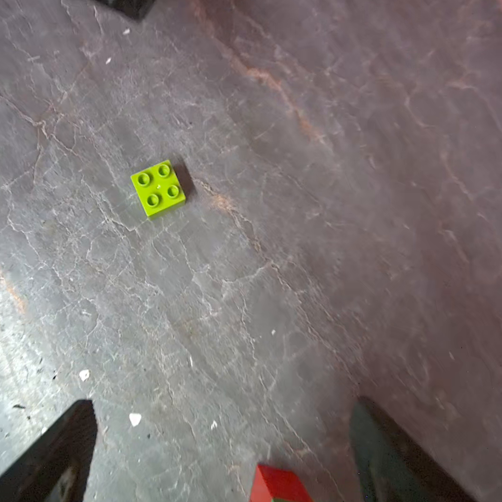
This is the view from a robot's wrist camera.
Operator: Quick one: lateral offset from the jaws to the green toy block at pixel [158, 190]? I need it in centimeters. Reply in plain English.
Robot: To be in line with the green toy block at pixel [158, 190], the fingertips should slide 4.7 cm left.
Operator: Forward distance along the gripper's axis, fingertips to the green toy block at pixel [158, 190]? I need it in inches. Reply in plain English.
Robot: The axial distance from the jaws to the green toy block at pixel [158, 190] is 6.6 in.
